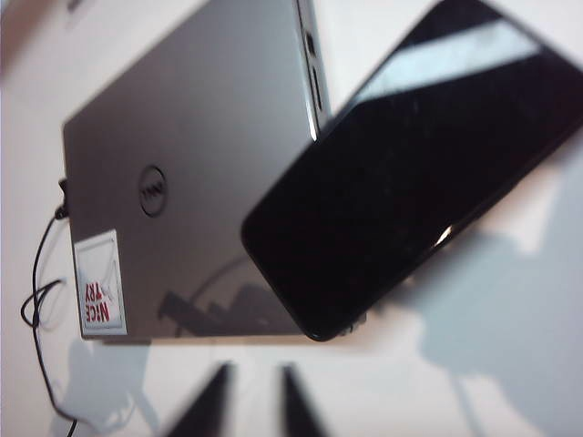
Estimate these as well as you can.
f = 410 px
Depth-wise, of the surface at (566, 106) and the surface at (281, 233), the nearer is the surface at (566, 106).
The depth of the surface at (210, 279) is 27.9 centimeters.
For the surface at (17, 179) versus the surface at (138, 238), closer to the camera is the surface at (138, 238).
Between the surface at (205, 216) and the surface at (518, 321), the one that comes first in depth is the surface at (518, 321).
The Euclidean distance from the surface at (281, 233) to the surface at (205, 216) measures 8.4 centimeters.
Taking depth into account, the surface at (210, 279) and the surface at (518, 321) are 18.4 centimeters apart.
